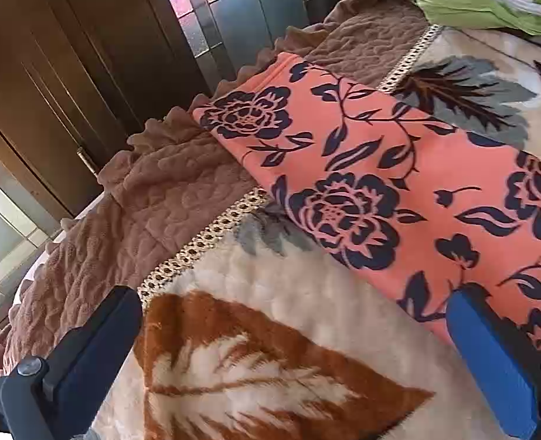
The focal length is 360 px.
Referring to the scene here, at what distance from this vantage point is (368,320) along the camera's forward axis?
17.8 cm

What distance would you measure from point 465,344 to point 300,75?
0.872 ft

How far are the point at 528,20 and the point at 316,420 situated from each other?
33.9cm

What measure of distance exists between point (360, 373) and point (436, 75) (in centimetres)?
25.2

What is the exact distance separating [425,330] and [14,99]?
0.649 m

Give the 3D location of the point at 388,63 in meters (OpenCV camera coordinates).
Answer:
(0.108, -0.143, 0.296)

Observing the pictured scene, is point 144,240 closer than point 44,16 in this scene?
Yes

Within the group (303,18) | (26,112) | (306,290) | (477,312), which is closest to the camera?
(477,312)

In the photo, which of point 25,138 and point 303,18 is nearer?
point 25,138

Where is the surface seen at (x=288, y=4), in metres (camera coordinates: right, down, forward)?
(0.034, -0.460, 0.675)

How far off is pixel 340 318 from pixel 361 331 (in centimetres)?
1.3

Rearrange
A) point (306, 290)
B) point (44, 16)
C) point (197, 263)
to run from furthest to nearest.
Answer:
point (44, 16), point (197, 263), point (306, 290)

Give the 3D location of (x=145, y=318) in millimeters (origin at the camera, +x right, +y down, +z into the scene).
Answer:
(-75, 60, 202)

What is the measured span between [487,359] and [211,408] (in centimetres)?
13.8

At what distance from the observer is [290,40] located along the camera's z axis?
35.2 centimetres

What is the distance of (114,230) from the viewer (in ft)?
0.838

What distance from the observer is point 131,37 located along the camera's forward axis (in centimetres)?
53.3

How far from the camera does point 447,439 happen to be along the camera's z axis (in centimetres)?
12.9

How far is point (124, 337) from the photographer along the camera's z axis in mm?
101

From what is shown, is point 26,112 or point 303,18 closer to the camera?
point 26,112

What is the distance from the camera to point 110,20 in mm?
493

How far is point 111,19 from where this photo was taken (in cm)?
49.2

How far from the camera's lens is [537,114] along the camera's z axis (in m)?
0.220
